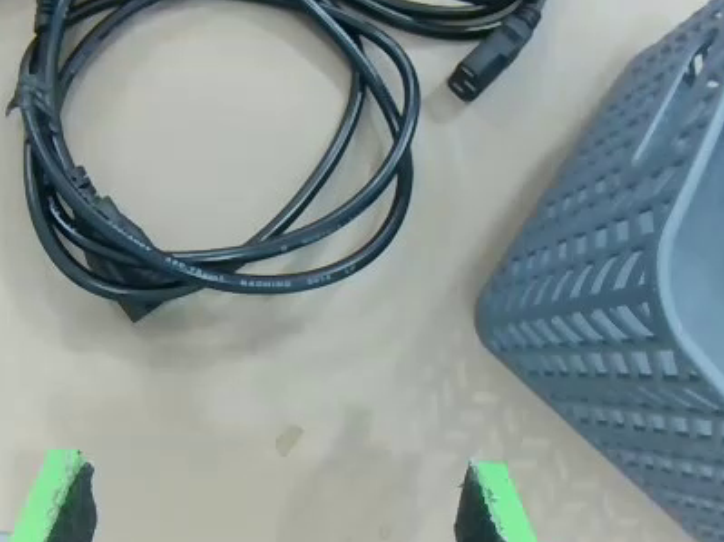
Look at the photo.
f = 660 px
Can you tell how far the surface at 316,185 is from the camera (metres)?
0.256m.
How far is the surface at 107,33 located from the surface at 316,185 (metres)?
0.104m.
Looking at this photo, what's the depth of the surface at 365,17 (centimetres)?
28.6cm.
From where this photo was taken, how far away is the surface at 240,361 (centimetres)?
24.8cm.
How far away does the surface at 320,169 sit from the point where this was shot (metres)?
0.259m.
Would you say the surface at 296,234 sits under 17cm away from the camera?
No.
